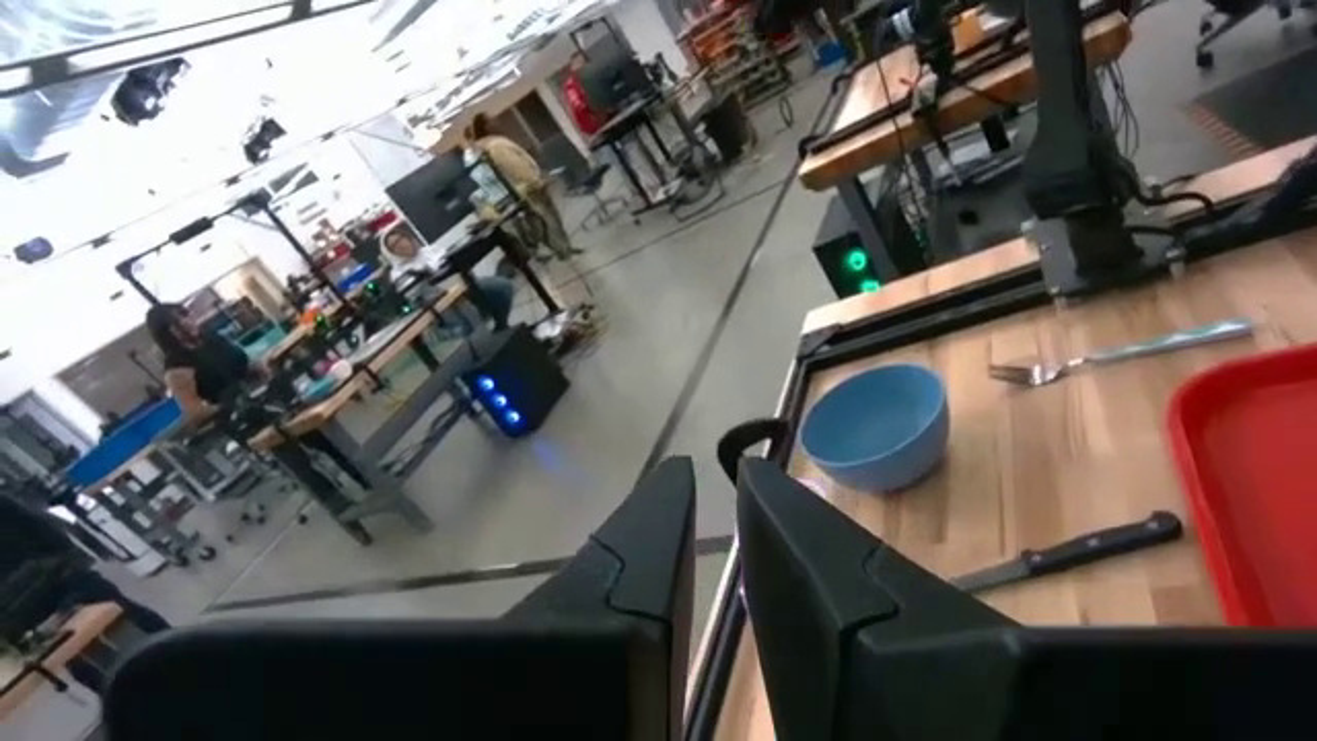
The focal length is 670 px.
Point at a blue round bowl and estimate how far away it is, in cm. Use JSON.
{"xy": [875, 429], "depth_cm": 70.5}
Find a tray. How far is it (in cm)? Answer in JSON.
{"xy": [1241, 420], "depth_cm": 50.3}
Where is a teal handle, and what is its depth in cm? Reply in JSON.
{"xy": [1237, 328], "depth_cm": 56.9}
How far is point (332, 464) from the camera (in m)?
3.679
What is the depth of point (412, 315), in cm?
380.8
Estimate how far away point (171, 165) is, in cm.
434.3
